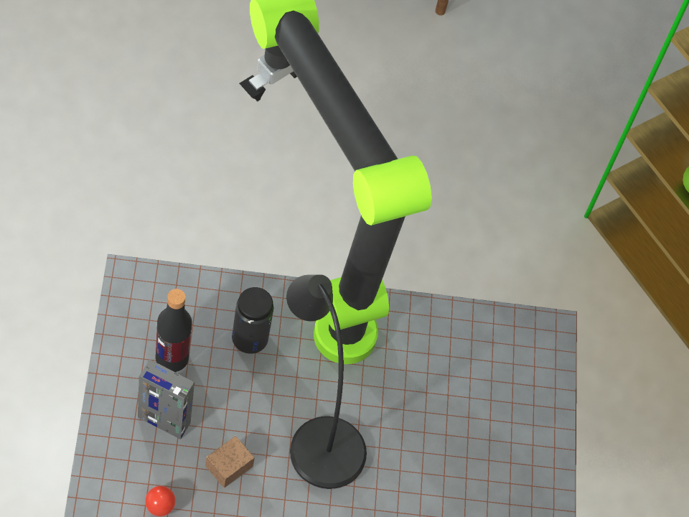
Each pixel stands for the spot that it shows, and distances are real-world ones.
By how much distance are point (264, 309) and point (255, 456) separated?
0.26 meters

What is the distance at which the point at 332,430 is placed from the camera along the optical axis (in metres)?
2.95

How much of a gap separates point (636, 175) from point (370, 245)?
1.60 meters

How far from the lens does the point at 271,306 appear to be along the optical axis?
3.02 meters

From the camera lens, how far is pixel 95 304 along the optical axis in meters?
4.10

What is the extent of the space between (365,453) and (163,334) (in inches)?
16.32

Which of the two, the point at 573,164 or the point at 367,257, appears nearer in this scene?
the point at 367,257

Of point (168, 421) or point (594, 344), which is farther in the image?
point (594, 344)

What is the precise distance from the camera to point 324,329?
312.6 centimetres

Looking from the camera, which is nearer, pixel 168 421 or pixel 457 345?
pixel 168 421

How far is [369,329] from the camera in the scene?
3137mm

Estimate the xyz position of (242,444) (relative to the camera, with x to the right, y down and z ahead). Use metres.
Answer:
(-0.177, 0.322, 2.989)

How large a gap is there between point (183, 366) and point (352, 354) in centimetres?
30.4

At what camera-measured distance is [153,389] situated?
114.39 inches

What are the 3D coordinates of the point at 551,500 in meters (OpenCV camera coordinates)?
(0.367, 0.430, 3.050)

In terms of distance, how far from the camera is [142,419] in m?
3.03

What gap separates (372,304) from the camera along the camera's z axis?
300.4 centimetres
